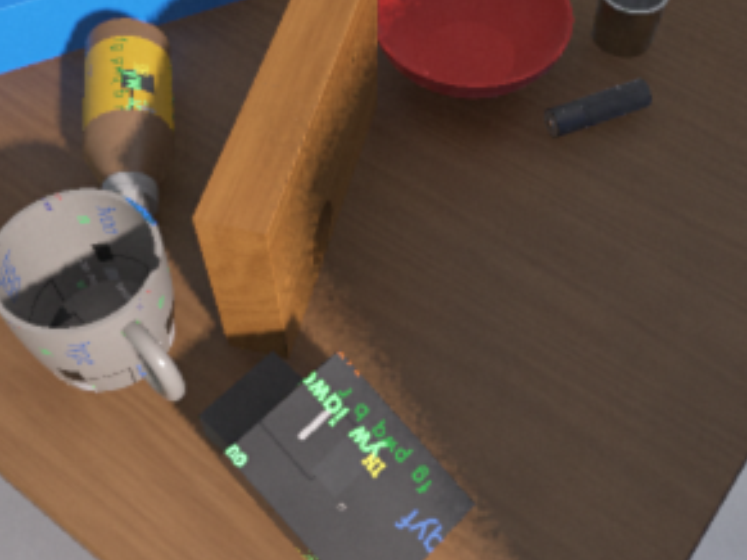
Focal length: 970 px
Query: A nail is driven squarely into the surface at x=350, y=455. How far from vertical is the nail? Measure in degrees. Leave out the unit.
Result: 23
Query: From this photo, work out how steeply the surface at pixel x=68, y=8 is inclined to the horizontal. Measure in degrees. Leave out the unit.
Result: 90
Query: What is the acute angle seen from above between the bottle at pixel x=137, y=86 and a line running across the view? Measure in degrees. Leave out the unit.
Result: 82
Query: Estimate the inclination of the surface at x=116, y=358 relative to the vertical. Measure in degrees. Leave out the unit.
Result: 6
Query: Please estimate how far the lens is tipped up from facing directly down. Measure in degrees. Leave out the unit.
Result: 32
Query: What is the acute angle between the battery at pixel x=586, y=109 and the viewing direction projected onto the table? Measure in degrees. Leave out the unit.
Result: 68
